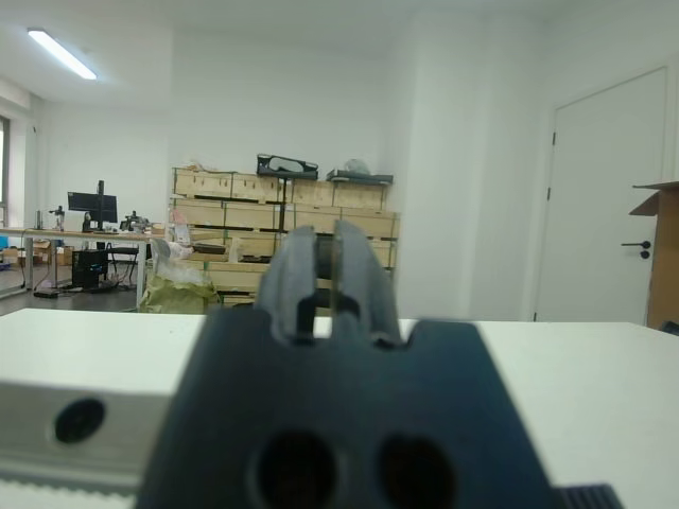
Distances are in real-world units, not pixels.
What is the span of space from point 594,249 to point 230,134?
3237 millimetres

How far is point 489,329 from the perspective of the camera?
67.0 cm

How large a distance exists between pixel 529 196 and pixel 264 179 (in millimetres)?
2353

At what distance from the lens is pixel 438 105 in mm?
2725

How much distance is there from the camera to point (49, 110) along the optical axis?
419.9 centimetres

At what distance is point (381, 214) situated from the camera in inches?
109.99

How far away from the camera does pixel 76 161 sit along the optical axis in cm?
424.8

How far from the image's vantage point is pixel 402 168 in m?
2.809

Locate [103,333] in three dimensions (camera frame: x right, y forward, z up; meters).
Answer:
(-0.366, 0.518, -0.128)

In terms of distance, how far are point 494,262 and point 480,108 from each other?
1.373 meters

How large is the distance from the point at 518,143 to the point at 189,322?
3166mm

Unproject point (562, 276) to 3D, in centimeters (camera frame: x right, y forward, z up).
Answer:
(187.5, 244.2, -15.6)

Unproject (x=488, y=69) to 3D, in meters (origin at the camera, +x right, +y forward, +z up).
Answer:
(1.451, 2.737, 1.650)

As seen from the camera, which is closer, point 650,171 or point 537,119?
point 650,171

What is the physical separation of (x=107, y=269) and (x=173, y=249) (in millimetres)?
2025

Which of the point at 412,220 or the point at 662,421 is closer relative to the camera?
the point at 662,421

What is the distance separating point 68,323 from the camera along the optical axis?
0.552m

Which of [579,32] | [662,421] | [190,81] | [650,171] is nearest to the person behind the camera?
[662,421]

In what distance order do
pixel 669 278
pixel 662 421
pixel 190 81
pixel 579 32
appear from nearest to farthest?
1. pixel 662 421
2. pixel 669 278
3. pixel 579 32
4. pixel 190 81

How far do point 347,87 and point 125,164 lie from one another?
10.494ft

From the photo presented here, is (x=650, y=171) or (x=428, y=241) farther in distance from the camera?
(x=428, y=241)

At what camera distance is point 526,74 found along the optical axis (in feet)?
9.029

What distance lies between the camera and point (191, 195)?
7.926 ft
